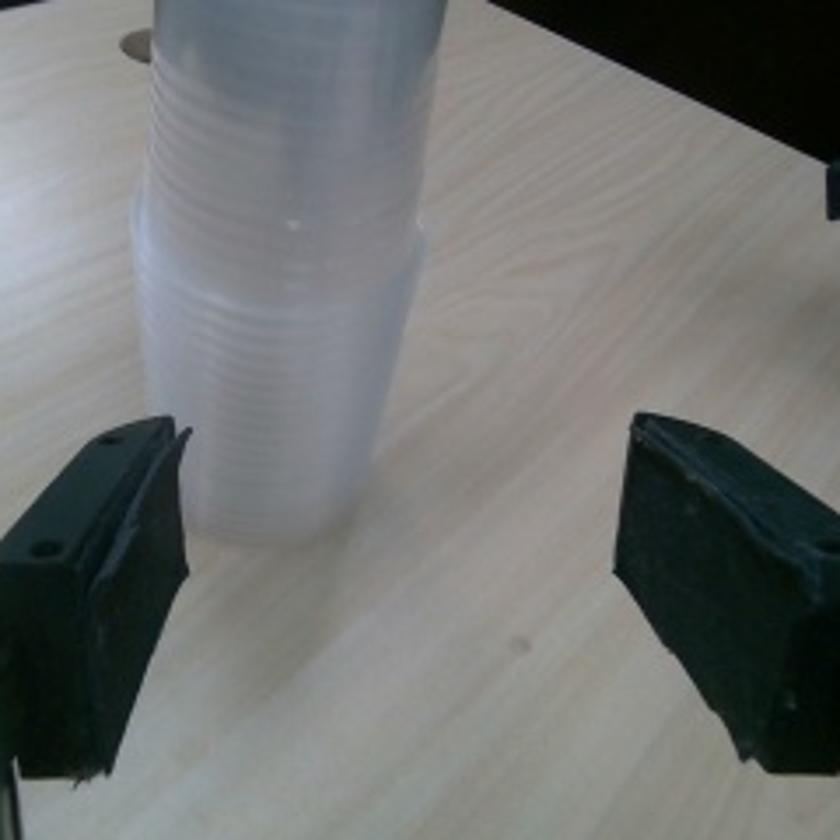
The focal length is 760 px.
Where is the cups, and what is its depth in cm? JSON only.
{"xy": [288, 264], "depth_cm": 16.1}
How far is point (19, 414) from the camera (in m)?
0.256
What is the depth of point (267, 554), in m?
0.233
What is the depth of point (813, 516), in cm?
7.4
